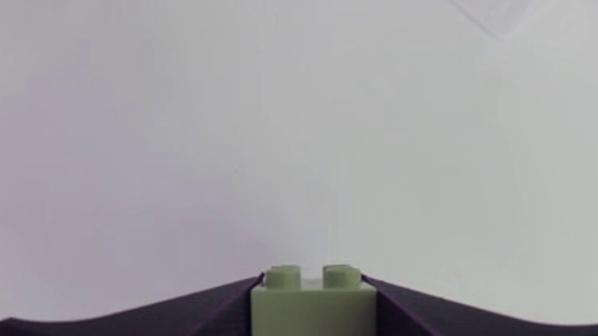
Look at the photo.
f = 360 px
Along the viewing direction, how far away is the pale green brick at (311, 319)? Reply in plain English.
=> The distance between the lens and the pale green brick at (311, 319) is 83 mm.
At what distance from the camera does point (115, 197) appear? Reply in plain English.
=> From where the picture was taken, point (115, 197) is about 173 mm away.
Tell me how far into the scene point (176, 32) sits, measured from the camera. Reply in plain English.
=> Measured from the camera, point (176, 32) is 202 mm away.
Tell me the distance between the camera and point (554, 83). Reply in plain English.
=> Point (554, 83) lies at roughly 204 mm from the camera.
Depth of point (360, 94) from the viewer? Reply in plain English.
=> Along the camera's viewing axis, point (360, 94) is 193 mm out.
how far point (360, 94) from the pale green brick at (311, 319)
Reply in plain English.
=> In the real scene, point (360, 94) and the pale green brick at (311, 319) are separated by 138 mm, point to point.
distance camera point (394, 151)
Reply in plain English.
=> From the lens, point (394, 151) is about 185 mm away.
